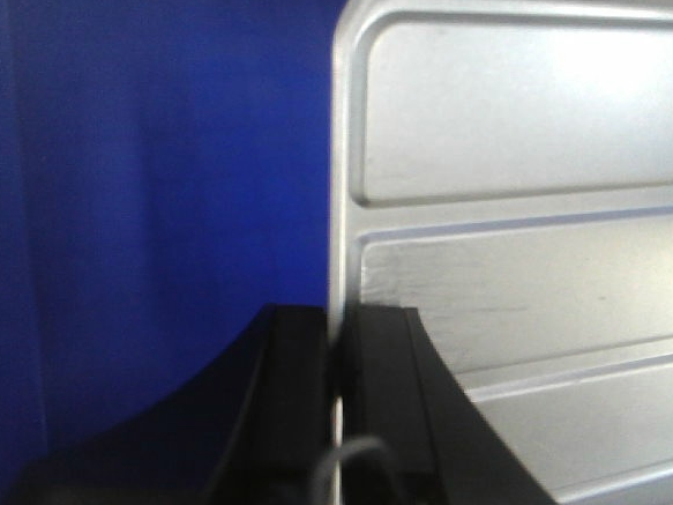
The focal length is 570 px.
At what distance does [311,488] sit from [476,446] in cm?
2.2

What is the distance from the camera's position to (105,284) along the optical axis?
0.271 metres

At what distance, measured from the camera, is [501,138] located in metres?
0.134

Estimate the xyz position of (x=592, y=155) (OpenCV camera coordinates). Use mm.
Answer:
(64, -25, 144)

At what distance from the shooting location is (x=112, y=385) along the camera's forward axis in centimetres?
26.5

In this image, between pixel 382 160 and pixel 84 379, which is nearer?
pixel 382 160

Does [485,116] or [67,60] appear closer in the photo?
[485,116]

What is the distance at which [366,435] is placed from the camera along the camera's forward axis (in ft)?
0.253

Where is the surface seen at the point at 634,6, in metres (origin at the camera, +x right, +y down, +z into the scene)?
(0.073, -0.060, 0.138)

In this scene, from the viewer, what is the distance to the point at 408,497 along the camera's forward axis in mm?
70

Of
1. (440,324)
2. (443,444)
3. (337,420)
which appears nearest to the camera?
(443,444)

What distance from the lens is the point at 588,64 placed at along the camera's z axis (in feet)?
0.455

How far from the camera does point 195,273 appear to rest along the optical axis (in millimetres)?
283

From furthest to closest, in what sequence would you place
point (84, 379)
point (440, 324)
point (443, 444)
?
point (84, 379)
point (440, 324)
point (443, 444)

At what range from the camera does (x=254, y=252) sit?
29.3 cm

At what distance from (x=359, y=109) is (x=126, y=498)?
0.092 m

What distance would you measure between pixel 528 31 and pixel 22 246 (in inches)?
9.23

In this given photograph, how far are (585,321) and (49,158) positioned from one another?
24.6 centimetres

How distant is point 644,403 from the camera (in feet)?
0.581

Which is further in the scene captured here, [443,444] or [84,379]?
[84,379]

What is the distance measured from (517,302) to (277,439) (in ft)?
0.297

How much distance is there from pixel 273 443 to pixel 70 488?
1.24 inches

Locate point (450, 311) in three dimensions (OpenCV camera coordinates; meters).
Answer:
(0.029, 0.015, 0.144)
